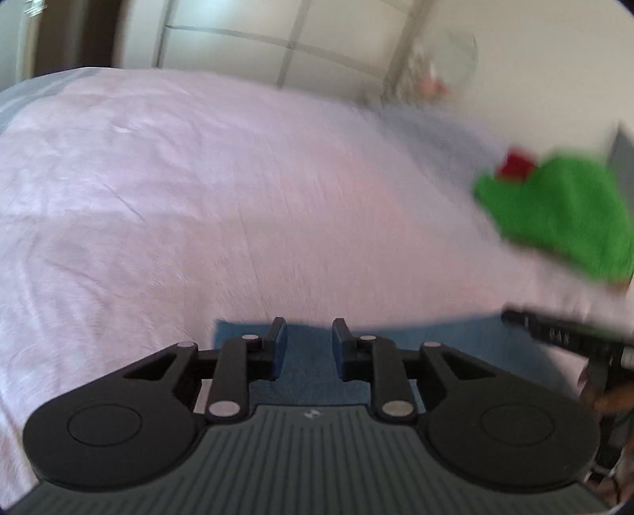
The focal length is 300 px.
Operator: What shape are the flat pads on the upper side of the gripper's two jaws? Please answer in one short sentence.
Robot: The pads are round.
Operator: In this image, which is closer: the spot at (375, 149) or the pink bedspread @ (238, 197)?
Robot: The pink bedspread @ (238, 197)
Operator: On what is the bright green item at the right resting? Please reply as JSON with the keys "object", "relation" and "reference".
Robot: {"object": "bright green item", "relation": "on", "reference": "bed"}
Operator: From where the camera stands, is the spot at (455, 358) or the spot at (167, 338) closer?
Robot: The spot at (455, 358)
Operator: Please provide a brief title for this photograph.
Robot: Gripper Facing a Bed
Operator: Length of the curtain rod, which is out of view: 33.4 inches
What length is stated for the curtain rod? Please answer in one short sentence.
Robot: The stated length of the curtain rod is 33.4 inches.
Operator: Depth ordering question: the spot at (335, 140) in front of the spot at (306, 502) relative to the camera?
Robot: No
